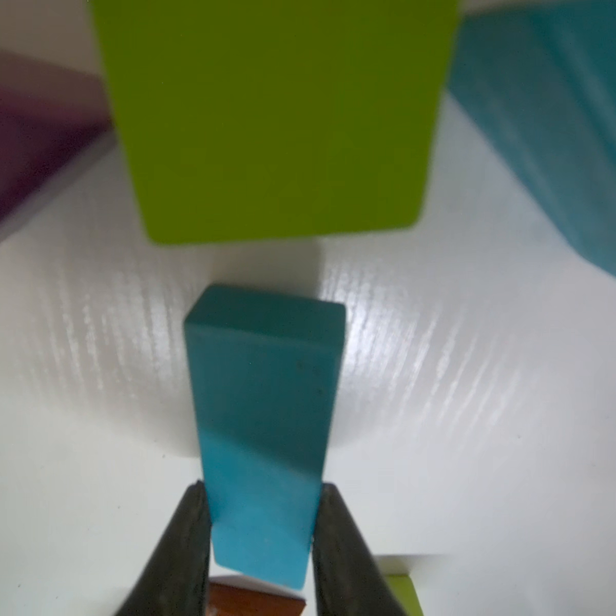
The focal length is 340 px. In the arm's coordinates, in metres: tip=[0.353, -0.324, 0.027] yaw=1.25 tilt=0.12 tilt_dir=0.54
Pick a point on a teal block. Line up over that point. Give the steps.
Teal block: at (250, 473)
Spot straight below the gripper: (262, 501)
Error right in the image ~ -0.003 m
Error up in the image ~ 0.020 m
Image right, in the arm's axes = (cos(yaw), sin(yaw)) = (cos(1.25), sin(1.25)) = (0.315, 0.949)
Image up, in the arm's axes = (-sin(yaw), cos(yaw)) = (-0.949, 0.315)
Move = error right * image right + error up * image up = -0.003 * (0.315, 0.949) + 0.020 * (-0.949, 0.315) = (-0.020, 0.003) m
Target = tip + move = (0.353, -0.324) + (-0.020, 0.003) = (0.333, -0.321) m
Distance to move = sqrt((-0.020)**2 + 0.003**2) = 0.02022 m
Lined up before moving (within 0.02 m)? 0.02022 >= 0.02, so no
